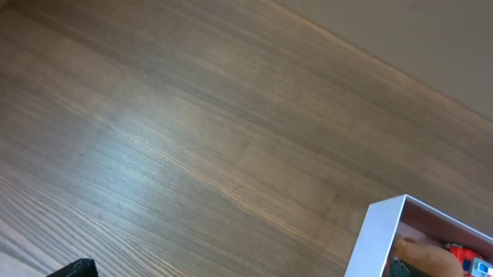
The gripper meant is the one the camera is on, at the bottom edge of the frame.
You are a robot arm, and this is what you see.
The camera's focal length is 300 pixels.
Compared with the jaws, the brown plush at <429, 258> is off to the right.
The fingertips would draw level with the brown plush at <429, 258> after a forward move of 23.6 cm.
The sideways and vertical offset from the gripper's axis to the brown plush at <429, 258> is 25.0 cm to the right and 21.4 cm down.
